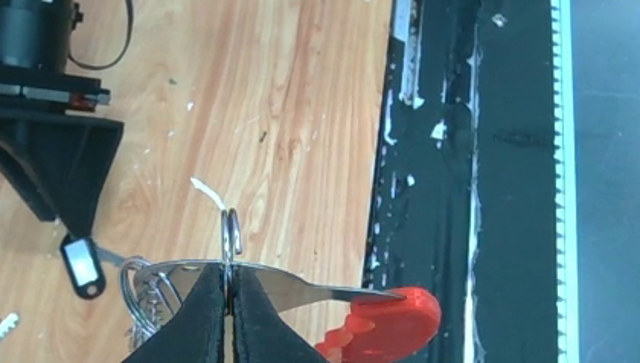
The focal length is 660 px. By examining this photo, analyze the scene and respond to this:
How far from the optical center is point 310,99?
48.5 centimetres

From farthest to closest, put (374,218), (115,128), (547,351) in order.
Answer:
1. (374,218)
2. (547,351)
3. (115,128)

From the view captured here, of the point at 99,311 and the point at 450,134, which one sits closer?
the point at 99,311

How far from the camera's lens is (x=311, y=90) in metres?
0.488

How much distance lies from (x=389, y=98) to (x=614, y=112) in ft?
0.513

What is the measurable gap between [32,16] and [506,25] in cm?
34.2

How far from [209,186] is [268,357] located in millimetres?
371

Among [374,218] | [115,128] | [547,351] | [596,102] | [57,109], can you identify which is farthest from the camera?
[596,102]

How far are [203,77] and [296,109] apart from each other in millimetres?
75

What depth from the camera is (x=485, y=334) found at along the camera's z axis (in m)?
0.418

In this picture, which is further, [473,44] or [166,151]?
[473,44]

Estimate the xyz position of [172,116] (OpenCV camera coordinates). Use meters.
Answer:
(-0.109, -0.047, 0.473)

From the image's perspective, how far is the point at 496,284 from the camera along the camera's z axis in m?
0.433

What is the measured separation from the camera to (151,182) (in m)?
0.451

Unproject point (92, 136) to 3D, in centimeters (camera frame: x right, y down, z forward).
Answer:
(-13.9, -2.7, 38.6)

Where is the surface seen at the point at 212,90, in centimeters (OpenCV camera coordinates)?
(-8.1, -6.7, 48.4)

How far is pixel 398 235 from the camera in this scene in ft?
1.460

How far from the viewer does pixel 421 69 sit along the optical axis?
1.640ft

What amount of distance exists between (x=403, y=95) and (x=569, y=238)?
0.147 metres

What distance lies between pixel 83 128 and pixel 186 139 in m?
0.101

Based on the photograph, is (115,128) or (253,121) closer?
(115,128)

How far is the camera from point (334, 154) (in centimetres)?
46.8

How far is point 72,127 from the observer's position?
14.56 inches
